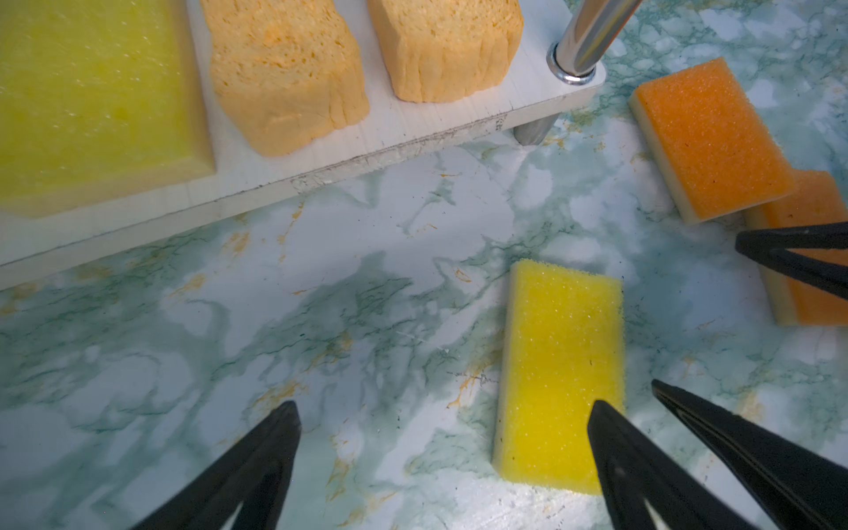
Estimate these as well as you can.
(1) If this photo were mirrored by mistake, on which side of the bright-yellow foam sponge at pixel (563, 348) would the orange sponge at pixel (725, 168) appear, left or right?
(a) left (b) right
Solution: (a)
(2) Which way, right or left in the camera's view, would the orange sponge at pixel (725, 168) move if kicked on the side turned away from the bright-yellow foam sponge at pixel (563, 348)?
(a) left (b) right
Solution: (a)
(3) If the picture were mirrored top-to-bottom, would the bright-yellow foam sponge at pixel (563, 348) then sit nearer the top edge than the orange sponge at pixel (725, 168)?
(a) yes (b) no
Solution: (a)
